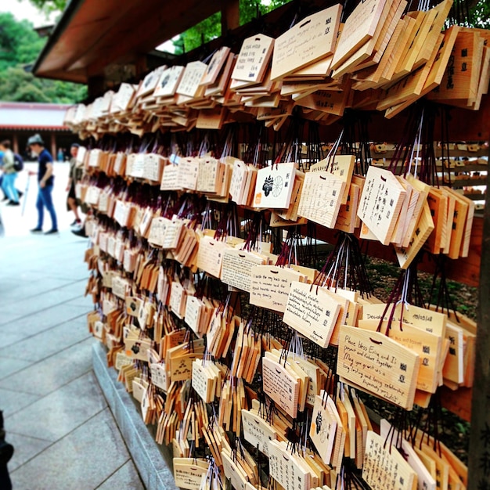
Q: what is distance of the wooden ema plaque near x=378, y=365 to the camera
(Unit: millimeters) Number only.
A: 1154
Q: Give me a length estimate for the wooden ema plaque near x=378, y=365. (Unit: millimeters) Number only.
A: 144
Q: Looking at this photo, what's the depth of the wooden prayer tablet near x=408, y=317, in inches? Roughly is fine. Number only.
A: 45
